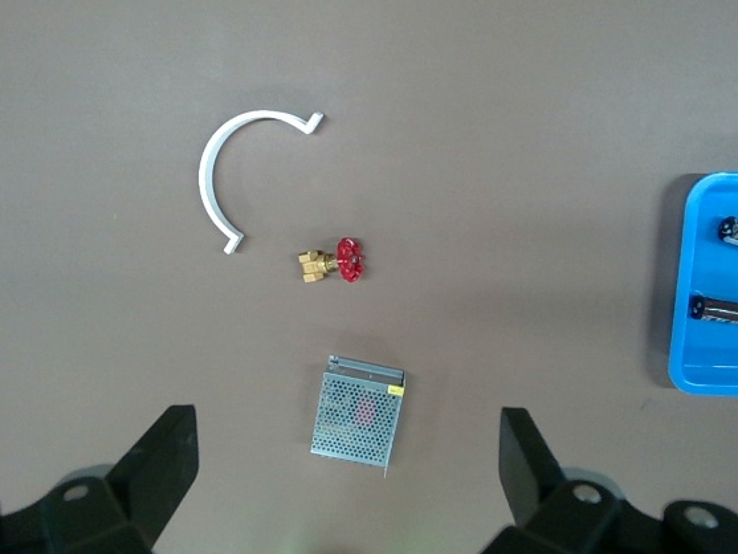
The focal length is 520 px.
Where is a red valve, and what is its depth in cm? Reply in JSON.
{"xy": [351, 265], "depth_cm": 59.1}
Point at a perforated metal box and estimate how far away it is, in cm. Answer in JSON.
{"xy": [363, 394], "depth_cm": 61.9}
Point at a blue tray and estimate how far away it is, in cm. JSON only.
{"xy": [718, 358], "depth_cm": 62.6}
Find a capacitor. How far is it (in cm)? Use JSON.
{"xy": [704, 308], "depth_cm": 59.1}
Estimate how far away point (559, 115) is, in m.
0.593
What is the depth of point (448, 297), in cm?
63.4
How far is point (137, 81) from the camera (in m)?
0.610
